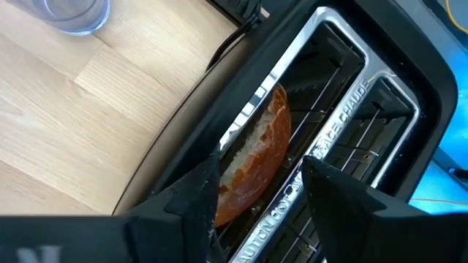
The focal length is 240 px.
**Does the gripper move away from the toaster near (355,62) when it travels right?
a: No b: Yes**
a

**To bring the brown bagel near (241,189) over to the toaster near (355,62), does the robot need to move it down or up in the image?
a: up b: down**
a

**The brown bagel near (241,189) is where the toaster near (355,62) has to end up. Which way does it move, left or right?
a: right b: left**
b

